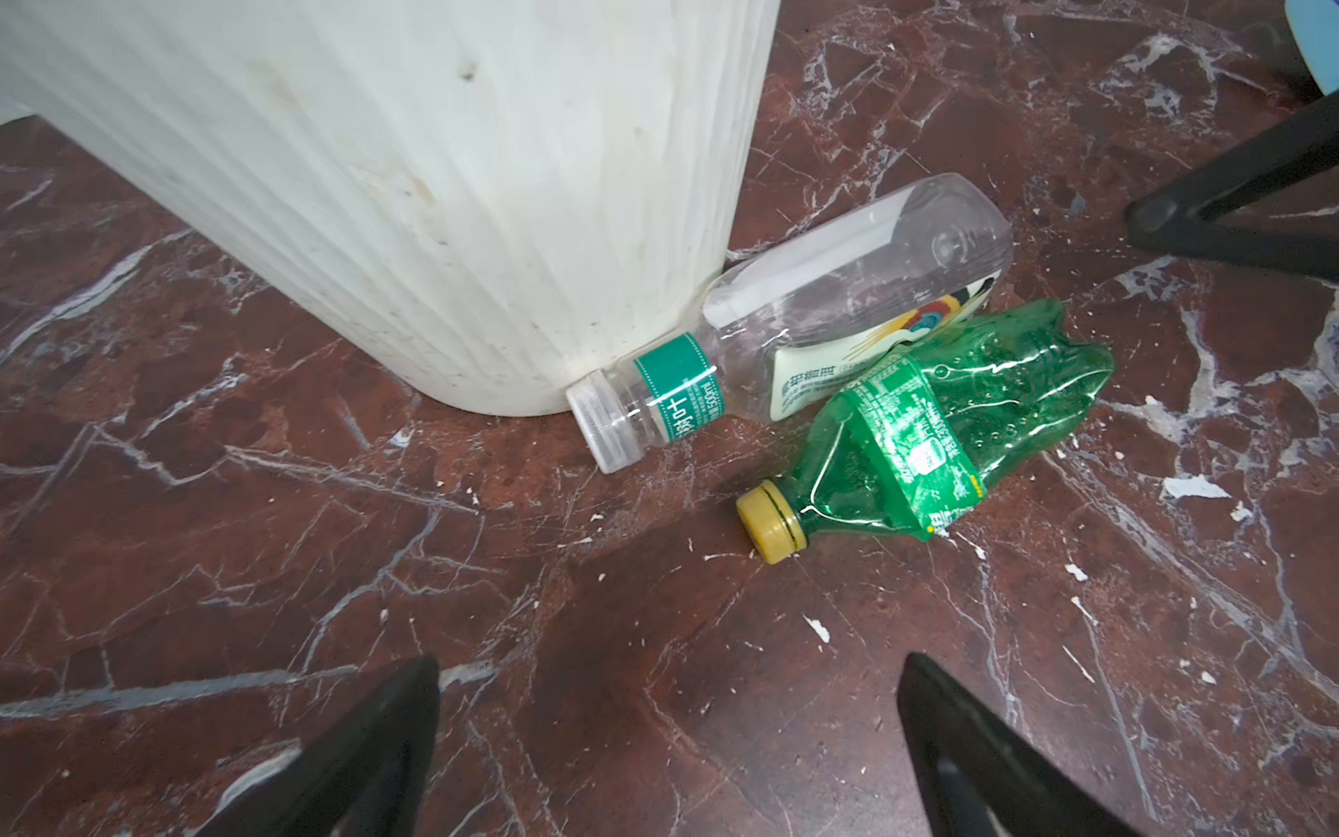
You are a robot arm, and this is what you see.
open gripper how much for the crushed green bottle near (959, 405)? Somewhere near 6.7 centimetres.
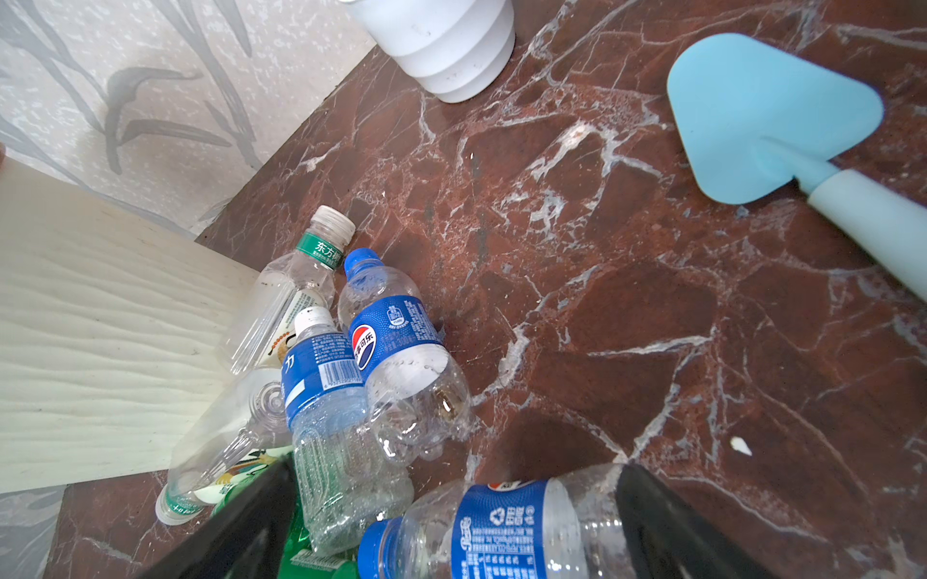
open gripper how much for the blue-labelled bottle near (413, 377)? Somewhere near 5.3 centimetres.
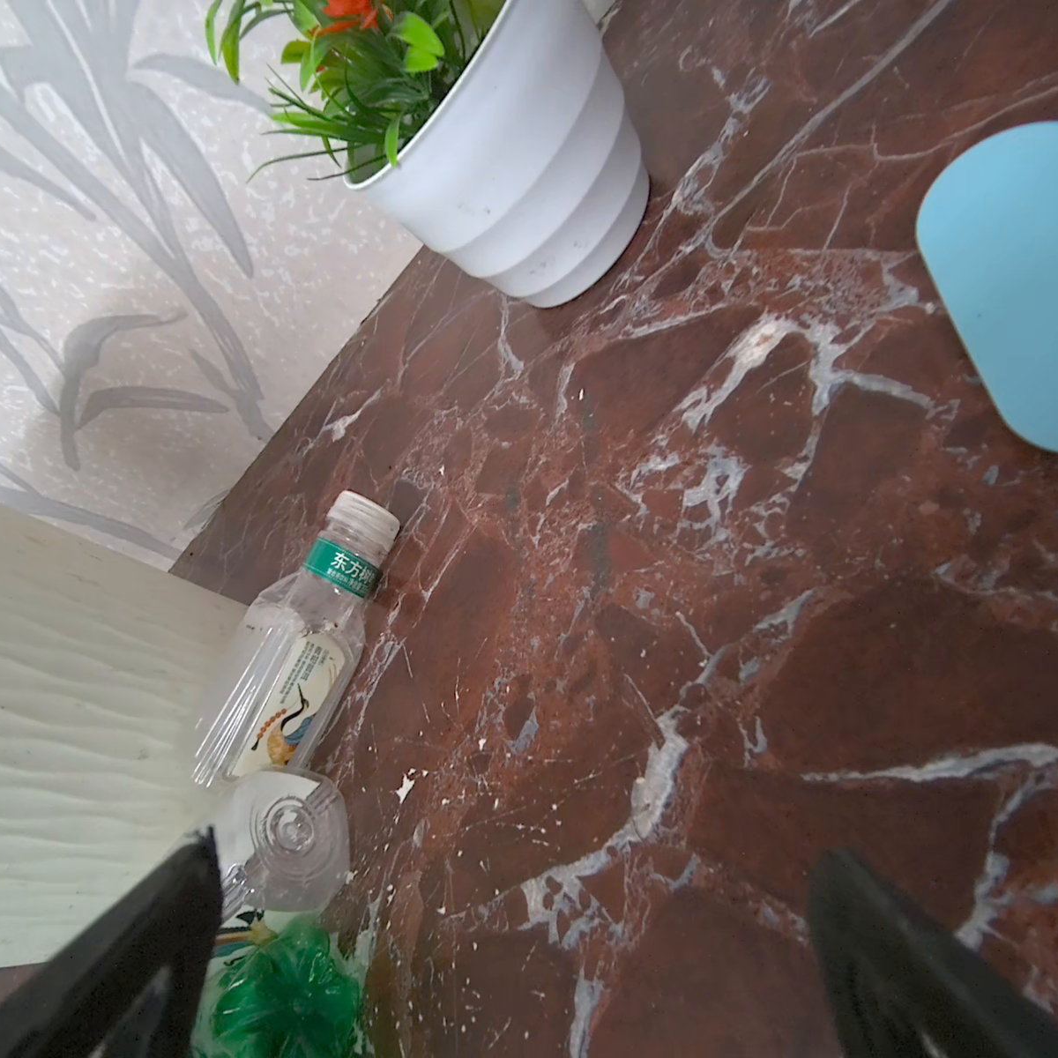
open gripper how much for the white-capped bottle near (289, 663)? Somewhere near 6.4 centimetres.
